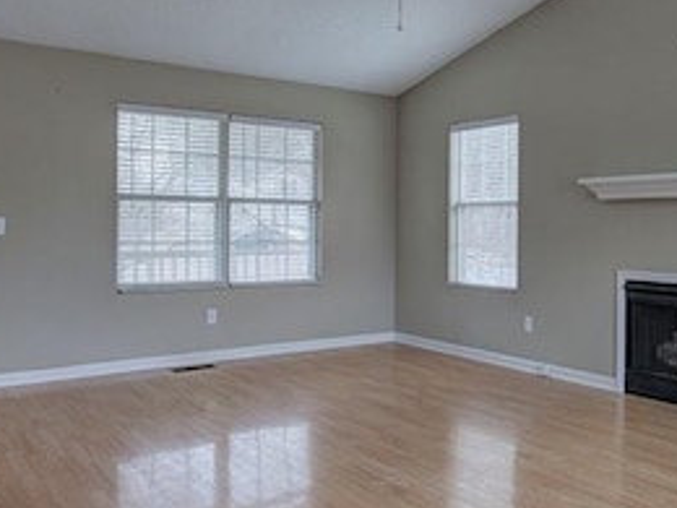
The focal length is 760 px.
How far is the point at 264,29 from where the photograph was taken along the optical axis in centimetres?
570

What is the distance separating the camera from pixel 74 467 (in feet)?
12.8

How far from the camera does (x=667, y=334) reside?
484cm

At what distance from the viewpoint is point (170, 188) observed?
6.30 meters

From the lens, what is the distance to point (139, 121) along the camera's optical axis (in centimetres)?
614

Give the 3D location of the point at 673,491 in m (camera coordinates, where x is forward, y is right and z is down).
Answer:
(3.29, 1.53, 1.07)

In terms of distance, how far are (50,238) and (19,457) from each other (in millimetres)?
2128

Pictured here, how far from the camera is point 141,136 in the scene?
242 inches

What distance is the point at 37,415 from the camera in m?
4.92

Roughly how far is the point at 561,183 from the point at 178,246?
3.10 meters

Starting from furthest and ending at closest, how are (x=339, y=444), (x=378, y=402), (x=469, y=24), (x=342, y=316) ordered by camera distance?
(x=342, y=316) → (x=469, y=24) → (x=378, y=402) → (x=339, y=444)

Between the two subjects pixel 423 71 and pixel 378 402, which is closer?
pixel 378 402

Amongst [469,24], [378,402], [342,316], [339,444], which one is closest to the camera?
[339,444]

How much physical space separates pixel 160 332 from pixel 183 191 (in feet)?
3.74

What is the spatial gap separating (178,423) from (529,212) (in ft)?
9.89

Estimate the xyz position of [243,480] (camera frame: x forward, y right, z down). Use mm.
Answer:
(3625, -412, 1039)

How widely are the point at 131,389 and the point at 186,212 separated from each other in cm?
155

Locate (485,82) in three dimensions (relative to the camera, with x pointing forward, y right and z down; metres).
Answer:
(6.23, 1.27, -1.46)

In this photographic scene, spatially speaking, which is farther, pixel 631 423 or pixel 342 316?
pixel 342 316

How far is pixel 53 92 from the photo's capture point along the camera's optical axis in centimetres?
580

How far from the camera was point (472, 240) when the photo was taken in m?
6.44

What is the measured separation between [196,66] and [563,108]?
296 centimetres
